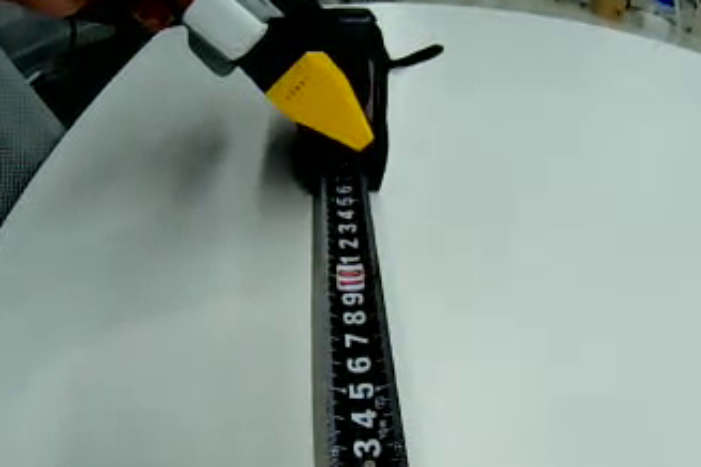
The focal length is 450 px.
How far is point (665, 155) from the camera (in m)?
0.287
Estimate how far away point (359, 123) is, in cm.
19.2
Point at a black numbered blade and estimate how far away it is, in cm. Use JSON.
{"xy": [367, 461], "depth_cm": 12.2}
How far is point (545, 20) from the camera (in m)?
0.516
